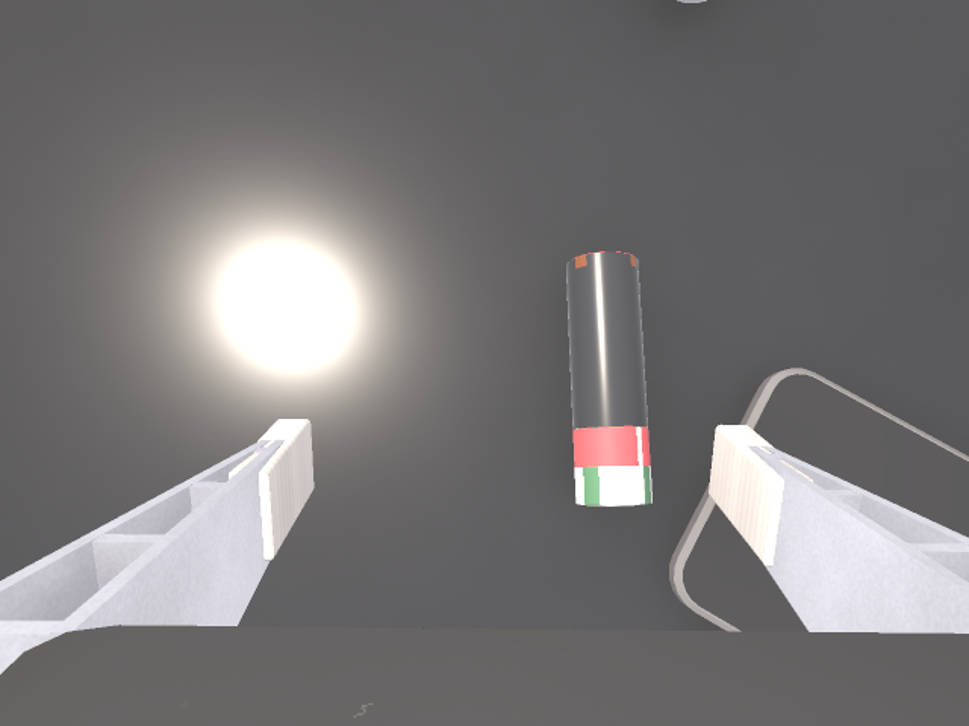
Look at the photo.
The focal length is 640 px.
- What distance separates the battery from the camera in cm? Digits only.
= 17.4
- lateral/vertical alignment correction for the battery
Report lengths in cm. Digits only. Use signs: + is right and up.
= [2.6, 2.0]
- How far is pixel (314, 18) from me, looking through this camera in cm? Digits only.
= 21.5
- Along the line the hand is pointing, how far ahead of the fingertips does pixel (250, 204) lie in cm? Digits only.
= 4.9
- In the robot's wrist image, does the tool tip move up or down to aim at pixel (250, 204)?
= up
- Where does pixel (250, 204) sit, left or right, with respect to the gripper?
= left
